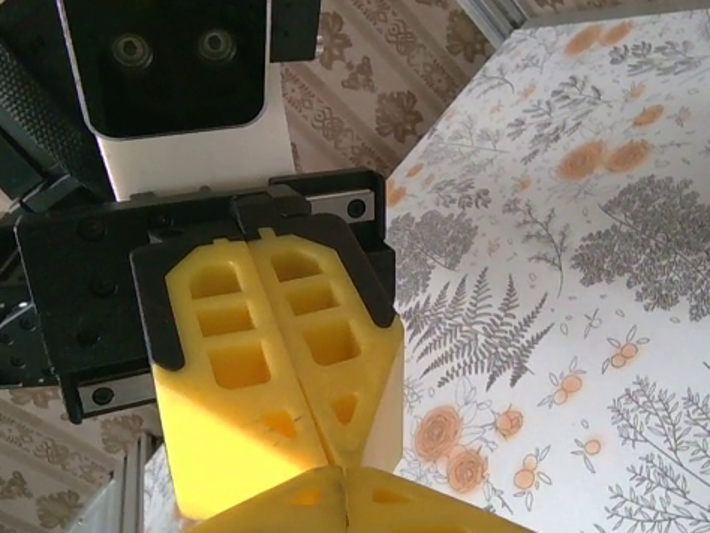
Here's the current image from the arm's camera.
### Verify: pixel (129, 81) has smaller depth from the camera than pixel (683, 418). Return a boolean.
True

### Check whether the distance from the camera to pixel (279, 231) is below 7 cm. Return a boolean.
False

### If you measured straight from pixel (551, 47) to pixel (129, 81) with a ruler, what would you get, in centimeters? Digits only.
57.5

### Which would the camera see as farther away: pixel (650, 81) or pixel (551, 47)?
pixel (551, 47)

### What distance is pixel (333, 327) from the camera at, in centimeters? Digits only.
12.0

